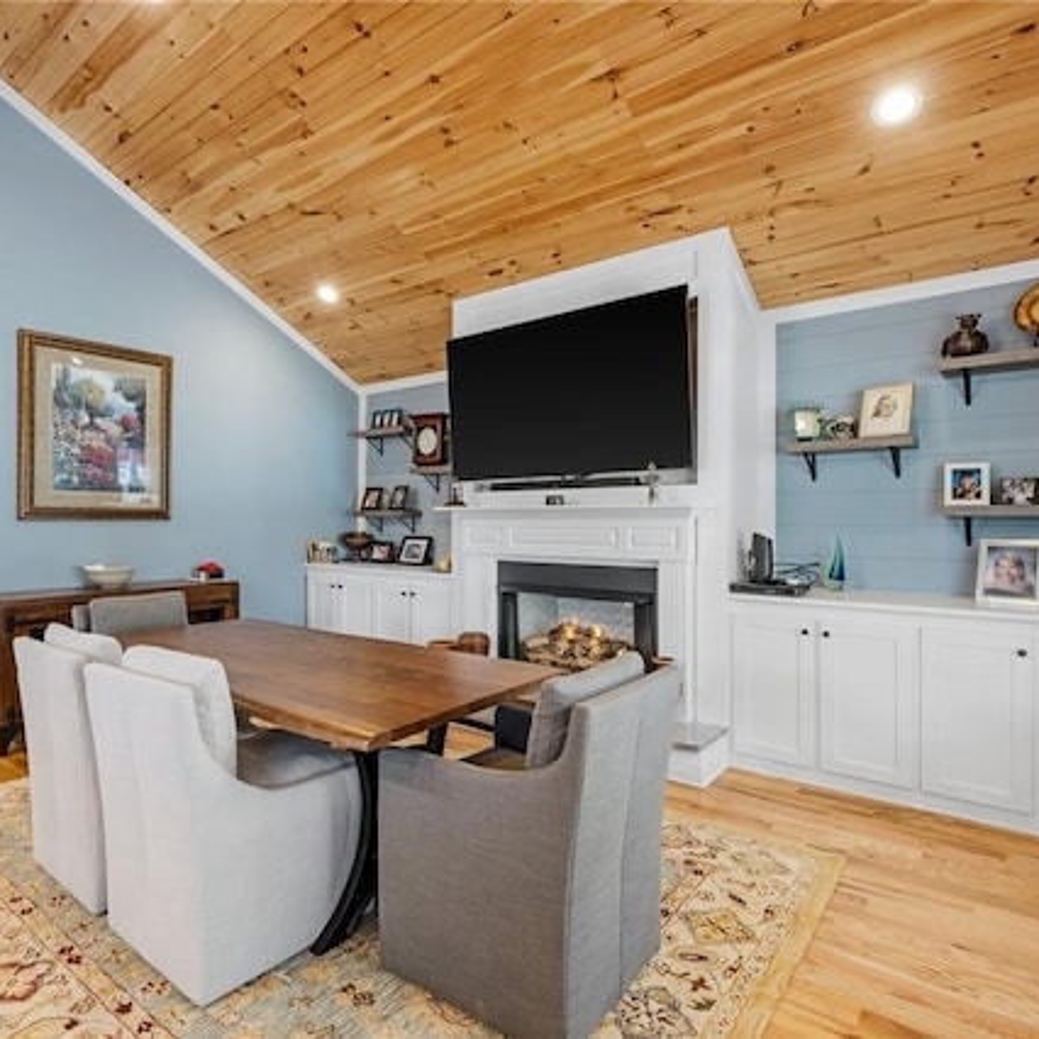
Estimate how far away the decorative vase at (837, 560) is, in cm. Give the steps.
Edge pixels: (838, 536), (838, 590)
Actual size ≈ 28.1 cm
Apparent size = 590 − 536 = 54 px
Focal length ≈ 700 px
Depth = focal length × actual size ÷ apparent size = 700 × 28.1 ÷ 54 = 364.3 cm
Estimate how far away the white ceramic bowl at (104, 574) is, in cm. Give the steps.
Edge pixels: (80, 570), (133, 575)
Actual size ≈ 32.5 cm
Apparent size = √((133 − 80)² + (575 − 570)²) = 53 px
Depth = focal length × actual size ÷ apparent size = 700 × 32.5 ÷ 53 = 429.2 cm
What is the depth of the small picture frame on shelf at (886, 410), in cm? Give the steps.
Edge pixels: (859, 410), (913, 410)
Actual size ≈ 27.2 cm
Apparent size = 913 − 859 = 54 px
Depth = focal length × actual size ÷ apparent size = 700 × 27.2 ÷ 54 = 352.6 cm
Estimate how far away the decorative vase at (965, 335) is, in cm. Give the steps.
Edge pixels: (941, 342), (989, 342)
Actual size ≈ 22.0 cm
Apparent size = 989 − 941 = 48 px
Depth = focal length × actual size ÷ apparent size = 700 × 22.0 ÷ 48 = 320.8 cm
